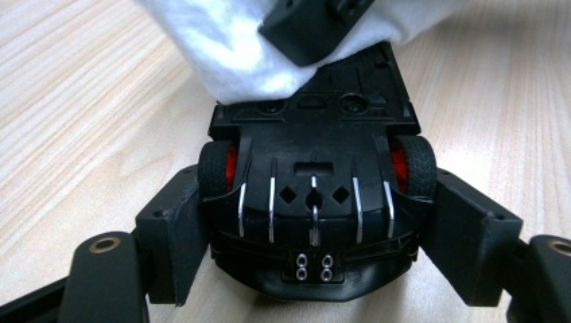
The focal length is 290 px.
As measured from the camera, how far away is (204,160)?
0.254 feet

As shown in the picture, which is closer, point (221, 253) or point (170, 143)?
point (221, 253)

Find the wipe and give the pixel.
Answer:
[234, 41]

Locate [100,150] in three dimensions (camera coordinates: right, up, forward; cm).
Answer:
(-8.3, 0.5, 13.1)

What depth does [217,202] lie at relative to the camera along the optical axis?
73mm

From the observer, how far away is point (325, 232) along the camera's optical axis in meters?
0.067

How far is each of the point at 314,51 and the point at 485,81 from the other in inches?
4.52

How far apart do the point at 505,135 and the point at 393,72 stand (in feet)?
0.268

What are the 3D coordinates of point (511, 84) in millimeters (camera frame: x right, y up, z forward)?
(118, 40, 151)

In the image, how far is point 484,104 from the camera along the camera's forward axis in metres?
0.144

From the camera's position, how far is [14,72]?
157 millimetres

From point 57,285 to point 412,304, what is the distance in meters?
0.101

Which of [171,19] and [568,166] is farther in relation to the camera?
[568,166]

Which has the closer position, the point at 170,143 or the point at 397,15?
the point at 397,15

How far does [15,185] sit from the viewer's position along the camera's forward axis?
0.123 metres

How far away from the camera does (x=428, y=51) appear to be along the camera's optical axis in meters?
0.164

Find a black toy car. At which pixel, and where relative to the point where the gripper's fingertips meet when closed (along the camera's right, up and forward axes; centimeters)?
[313,195], offset (-0.4, -0.2, -4.2)

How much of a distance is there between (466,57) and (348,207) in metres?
0.145

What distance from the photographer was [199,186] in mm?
76
